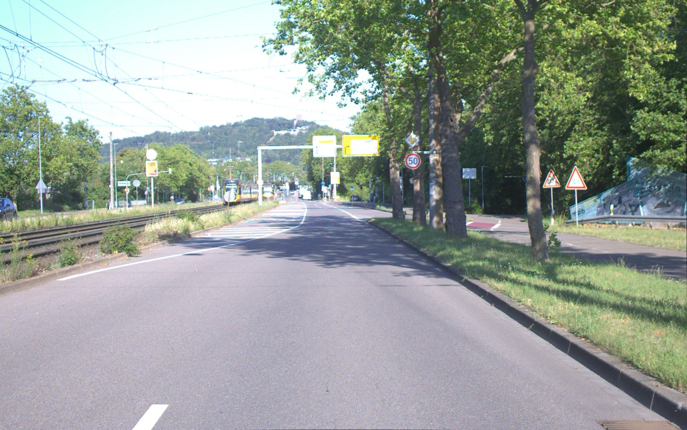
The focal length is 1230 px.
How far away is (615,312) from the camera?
13.4 metres

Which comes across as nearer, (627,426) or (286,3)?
(627,426)

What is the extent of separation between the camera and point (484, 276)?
20598mm

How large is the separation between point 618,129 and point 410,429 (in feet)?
200

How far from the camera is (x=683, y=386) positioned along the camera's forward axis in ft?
29.0

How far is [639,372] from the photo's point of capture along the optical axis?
9.81 meters

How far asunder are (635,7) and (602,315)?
2418 centimetres

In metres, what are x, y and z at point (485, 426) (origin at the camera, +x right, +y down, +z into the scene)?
(0.96, 1.43, 8.21)

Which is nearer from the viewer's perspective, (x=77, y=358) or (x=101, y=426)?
(x=101, y=426)

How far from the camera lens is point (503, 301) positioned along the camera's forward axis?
676 inches

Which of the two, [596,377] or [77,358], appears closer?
[596,377]

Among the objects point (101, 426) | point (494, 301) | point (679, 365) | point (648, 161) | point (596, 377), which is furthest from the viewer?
point (648, 161)

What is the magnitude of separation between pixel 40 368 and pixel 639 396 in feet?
16.6

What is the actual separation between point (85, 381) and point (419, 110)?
50.0 meters

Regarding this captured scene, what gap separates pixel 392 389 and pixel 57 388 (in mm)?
2649

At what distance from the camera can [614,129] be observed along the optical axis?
70.3 metres

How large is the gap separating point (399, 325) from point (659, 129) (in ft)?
163

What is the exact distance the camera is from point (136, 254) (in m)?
28.6

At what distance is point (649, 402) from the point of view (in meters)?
9.08

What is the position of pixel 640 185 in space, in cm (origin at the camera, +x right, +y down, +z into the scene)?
(1599, -135, 6553)

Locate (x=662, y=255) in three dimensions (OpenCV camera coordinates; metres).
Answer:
(7.90, 1.08, 30.12)

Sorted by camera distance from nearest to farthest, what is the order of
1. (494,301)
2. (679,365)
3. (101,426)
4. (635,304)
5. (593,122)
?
1. (101,426)
2. (679,365)
3. (635,304)
4. (494,301)
5. (593,122)

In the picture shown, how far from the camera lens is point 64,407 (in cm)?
878
